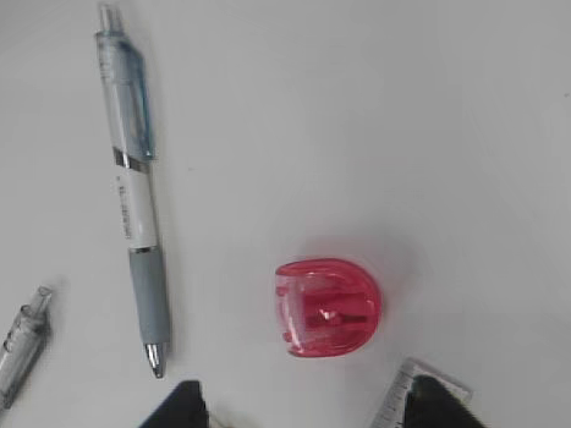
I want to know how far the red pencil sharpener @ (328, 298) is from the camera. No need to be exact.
Approximately 0.23 m.
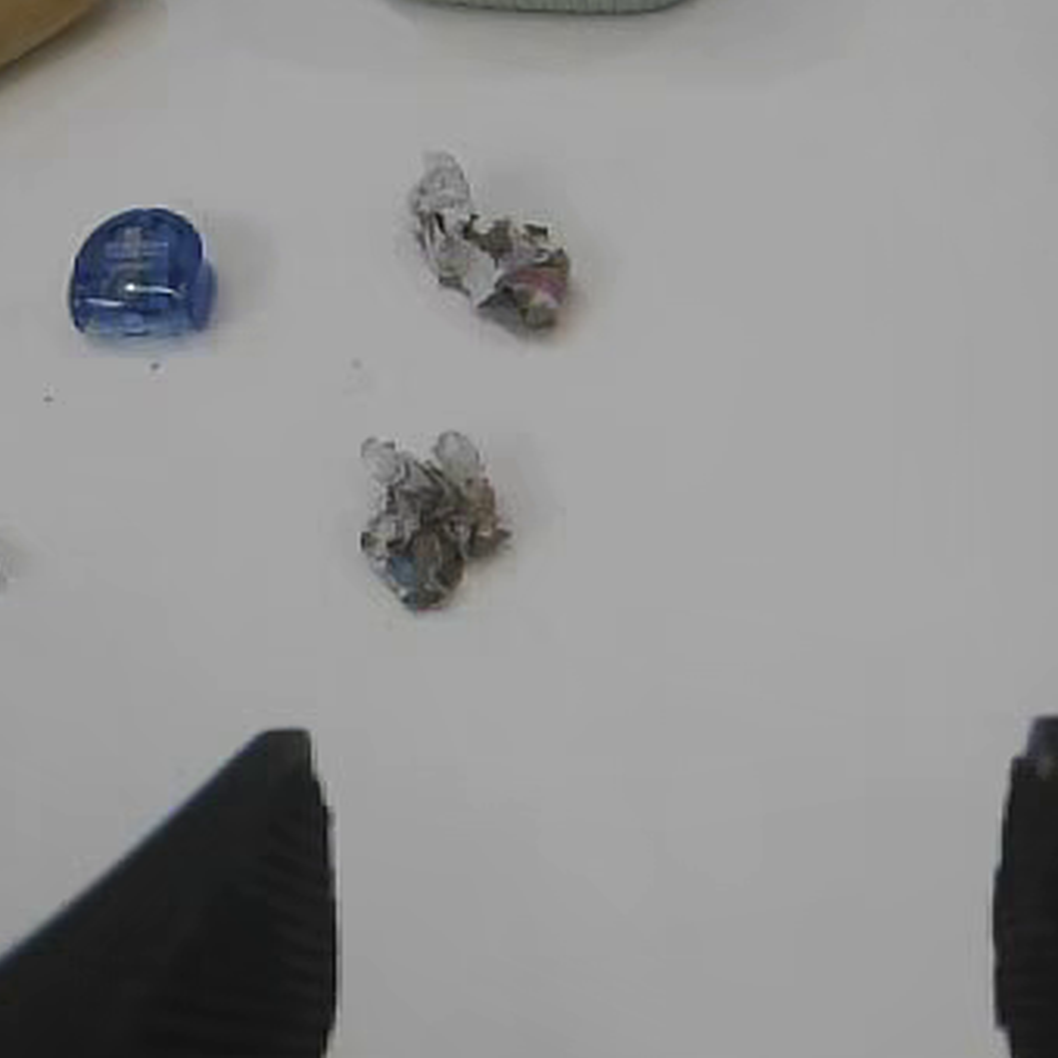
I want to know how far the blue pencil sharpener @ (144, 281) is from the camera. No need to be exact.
Approximately 0.44 m.
